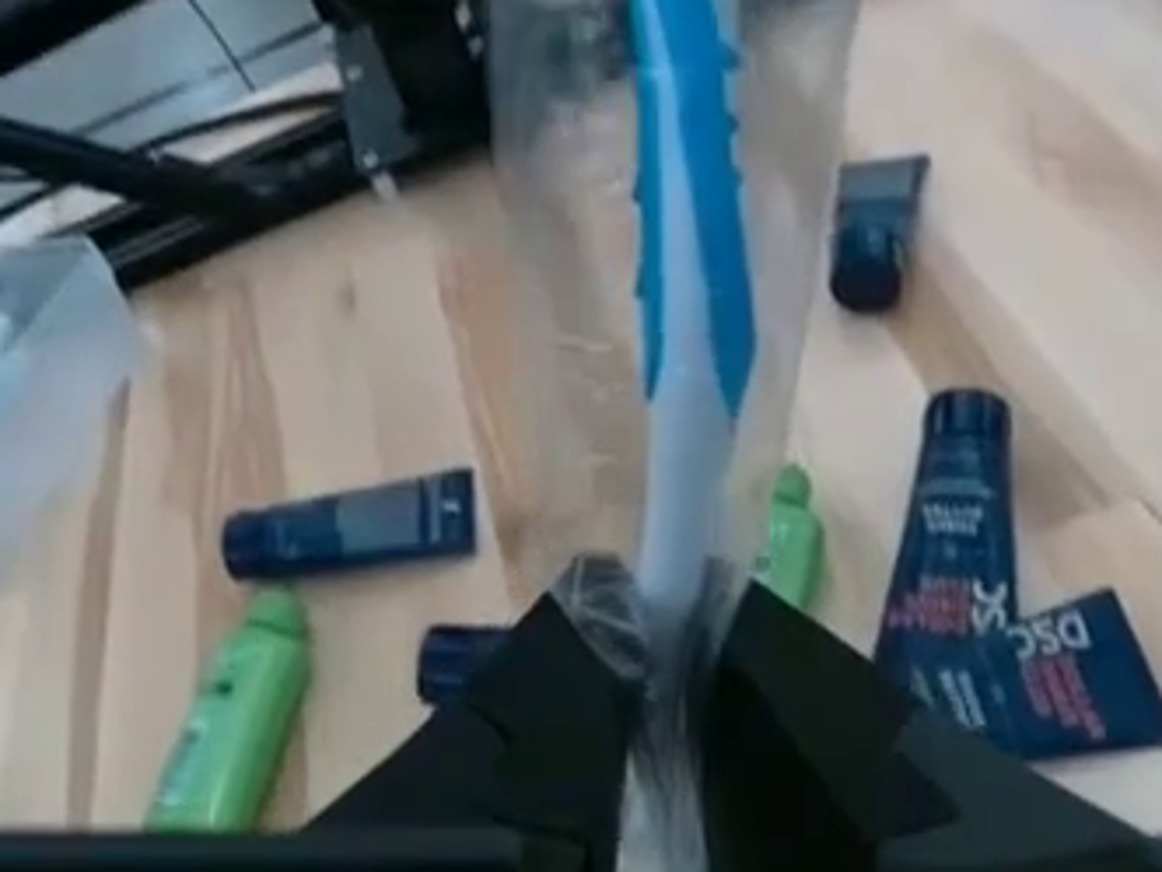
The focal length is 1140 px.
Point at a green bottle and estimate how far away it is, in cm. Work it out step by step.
Location: (222, 765)
Endpoints: (193, 699), (287, 737)
Size in pixels = √((287 − 193)² + (737 − 699)²) = 101 px
Physical size ≈ 3.7 cm
Distance from the camera = focal length × physical size ÷ size in pixels = 1140 × 3.7 ÷ 101 = 41.8 cm
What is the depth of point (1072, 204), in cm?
47.2
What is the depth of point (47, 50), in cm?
96.6
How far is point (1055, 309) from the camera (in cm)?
43.8
